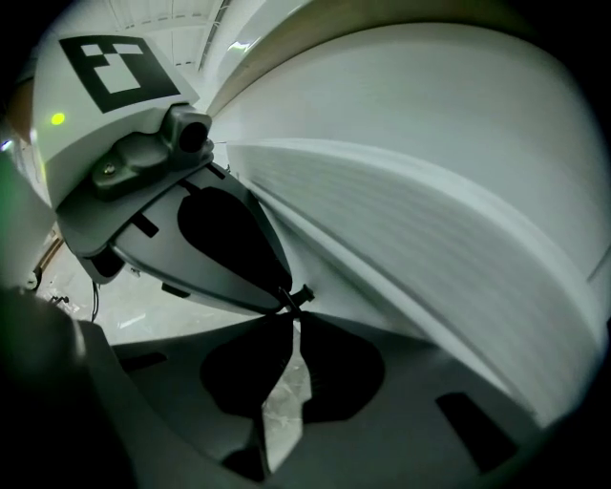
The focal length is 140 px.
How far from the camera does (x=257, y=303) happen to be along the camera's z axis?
0.269 ft

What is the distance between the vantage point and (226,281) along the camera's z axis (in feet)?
0.244

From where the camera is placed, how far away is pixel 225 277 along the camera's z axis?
7.5 cm

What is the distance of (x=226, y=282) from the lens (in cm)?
7.4
